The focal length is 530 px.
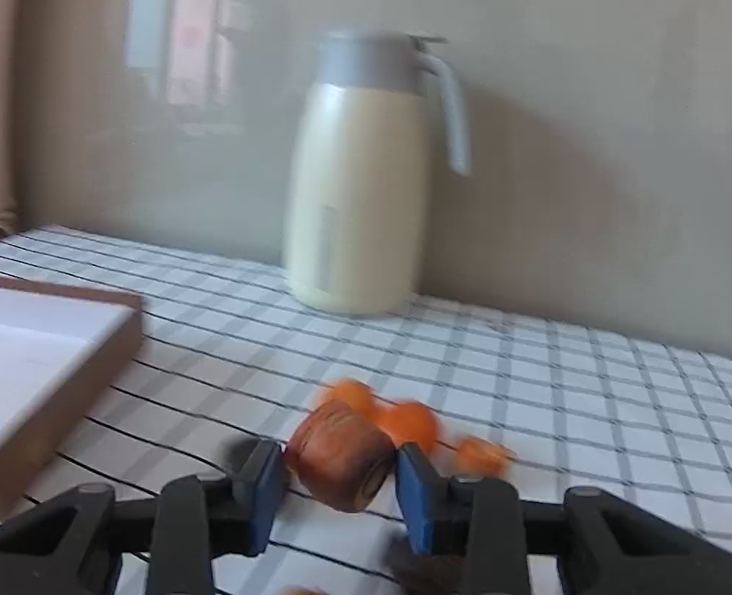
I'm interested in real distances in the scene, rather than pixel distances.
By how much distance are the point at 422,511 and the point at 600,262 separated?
541 mm

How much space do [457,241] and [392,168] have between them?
0.155 meters

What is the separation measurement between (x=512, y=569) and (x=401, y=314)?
0.483 m

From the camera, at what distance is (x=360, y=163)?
0.478m

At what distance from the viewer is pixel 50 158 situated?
730 mm

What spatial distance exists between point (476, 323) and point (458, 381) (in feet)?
0.422

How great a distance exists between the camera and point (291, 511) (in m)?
0.268

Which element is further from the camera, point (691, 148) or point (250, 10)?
point (250, 10)

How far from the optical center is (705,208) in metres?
0.515

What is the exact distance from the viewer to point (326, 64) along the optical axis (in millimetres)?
484

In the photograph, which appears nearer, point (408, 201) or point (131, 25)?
point (408, 201)

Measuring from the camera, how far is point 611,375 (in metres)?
0.463

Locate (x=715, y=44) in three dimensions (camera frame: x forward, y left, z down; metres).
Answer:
(0.459, -0.388, -0.284)

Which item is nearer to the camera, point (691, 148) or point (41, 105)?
point (691, 148)

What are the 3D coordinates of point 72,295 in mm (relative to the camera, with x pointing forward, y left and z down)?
(397, 239, -4)

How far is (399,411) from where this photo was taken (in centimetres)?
31.1

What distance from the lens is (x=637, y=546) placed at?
73mm

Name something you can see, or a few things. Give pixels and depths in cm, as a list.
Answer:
- checked worktop [644,413]: 40.3 cm
